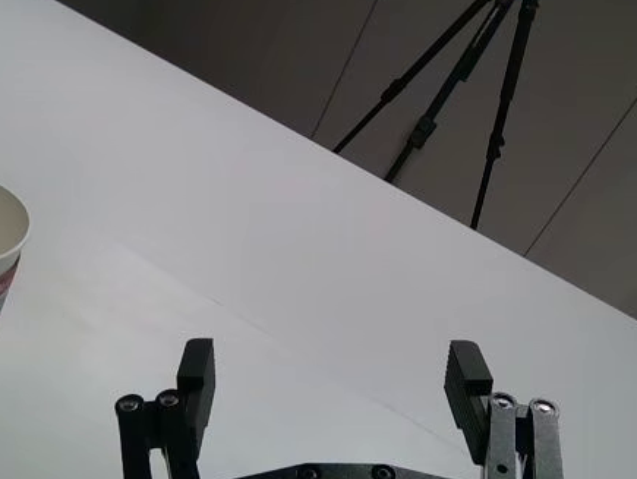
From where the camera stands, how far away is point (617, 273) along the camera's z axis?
3.85 metres

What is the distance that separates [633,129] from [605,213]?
57.1 cm

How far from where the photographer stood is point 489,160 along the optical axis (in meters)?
2.00

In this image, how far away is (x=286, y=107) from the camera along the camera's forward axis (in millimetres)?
3789

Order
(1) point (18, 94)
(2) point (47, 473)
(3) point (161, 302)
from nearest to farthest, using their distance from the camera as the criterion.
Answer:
(2) point (47, 473)
(3) point (161, 302)
(1) point (18, 94)

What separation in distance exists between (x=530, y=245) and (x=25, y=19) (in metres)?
3.53

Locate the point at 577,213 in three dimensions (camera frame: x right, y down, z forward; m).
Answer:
(1.640, -0.170, 3.684)

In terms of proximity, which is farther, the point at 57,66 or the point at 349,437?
the point at 57,66

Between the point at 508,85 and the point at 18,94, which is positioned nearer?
the point at 18,94

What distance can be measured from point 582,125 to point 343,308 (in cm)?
320.3

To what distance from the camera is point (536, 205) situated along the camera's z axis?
3.73m

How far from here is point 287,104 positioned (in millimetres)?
3771

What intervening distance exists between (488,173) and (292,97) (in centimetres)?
199.4

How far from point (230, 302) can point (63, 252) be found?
168 mm

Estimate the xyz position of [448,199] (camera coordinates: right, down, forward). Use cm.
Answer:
(82.0, -25.3, 365.5)

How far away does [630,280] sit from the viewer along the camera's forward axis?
3846mm

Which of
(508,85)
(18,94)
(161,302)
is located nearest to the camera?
(161,302)

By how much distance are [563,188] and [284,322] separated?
3431 millimetres

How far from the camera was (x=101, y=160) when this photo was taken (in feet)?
2.33

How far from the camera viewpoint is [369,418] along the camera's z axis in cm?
51.5

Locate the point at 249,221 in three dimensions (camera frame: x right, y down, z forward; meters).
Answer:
(-0.087, -0.023, 0.721)

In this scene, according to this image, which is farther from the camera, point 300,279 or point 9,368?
point 300,279

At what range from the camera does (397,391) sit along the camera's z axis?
0.56 m
